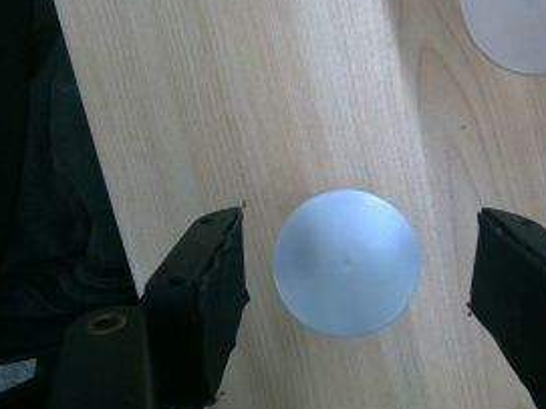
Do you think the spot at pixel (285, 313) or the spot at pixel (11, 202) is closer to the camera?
the spot at pixel (285, 313)

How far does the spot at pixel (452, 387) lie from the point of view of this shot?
166 mm

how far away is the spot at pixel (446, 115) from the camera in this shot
164 mm

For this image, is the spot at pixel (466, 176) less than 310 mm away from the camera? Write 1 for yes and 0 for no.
1

